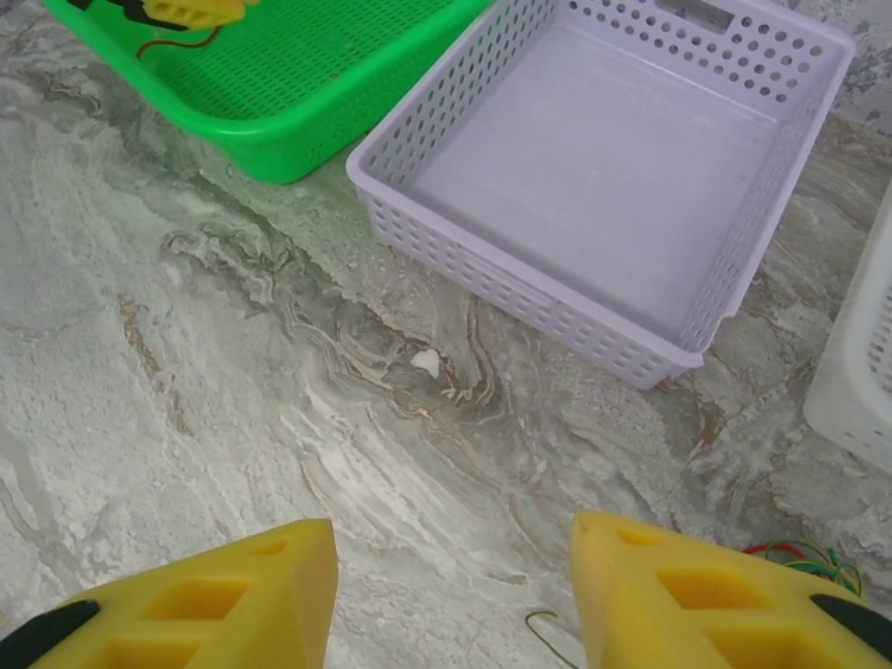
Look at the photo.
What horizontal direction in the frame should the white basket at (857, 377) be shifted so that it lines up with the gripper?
left

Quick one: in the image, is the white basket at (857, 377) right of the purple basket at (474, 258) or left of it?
right

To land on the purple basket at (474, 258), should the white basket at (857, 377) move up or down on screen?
up

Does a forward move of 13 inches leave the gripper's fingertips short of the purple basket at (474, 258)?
nope

